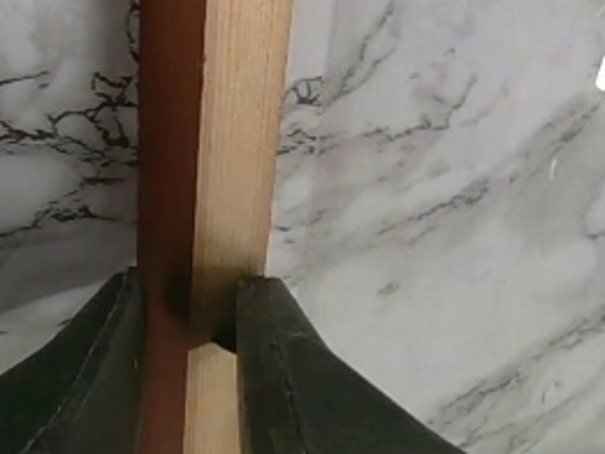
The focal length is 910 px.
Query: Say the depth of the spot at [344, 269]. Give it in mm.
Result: 195
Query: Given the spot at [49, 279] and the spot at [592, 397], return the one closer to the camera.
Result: spot at [49, 279]
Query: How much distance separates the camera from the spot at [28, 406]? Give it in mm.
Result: 90
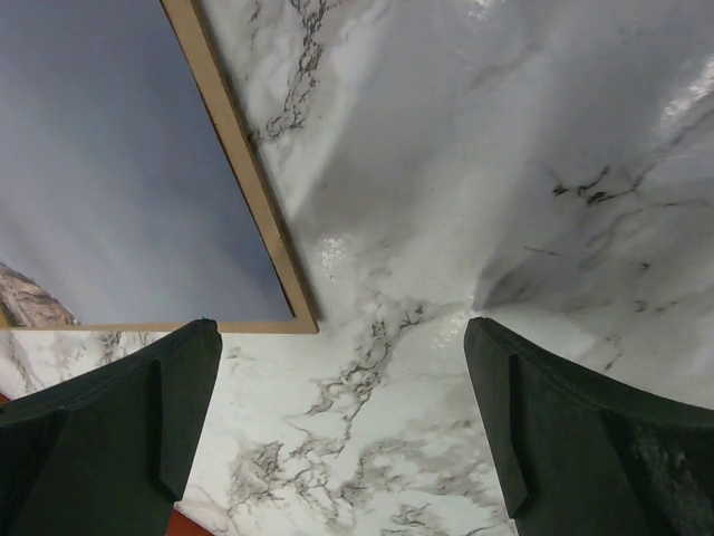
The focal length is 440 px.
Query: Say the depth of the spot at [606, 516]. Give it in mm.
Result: 70
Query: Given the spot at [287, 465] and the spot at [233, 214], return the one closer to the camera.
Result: spot at [233, 214]
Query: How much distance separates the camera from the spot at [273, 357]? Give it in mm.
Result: 214
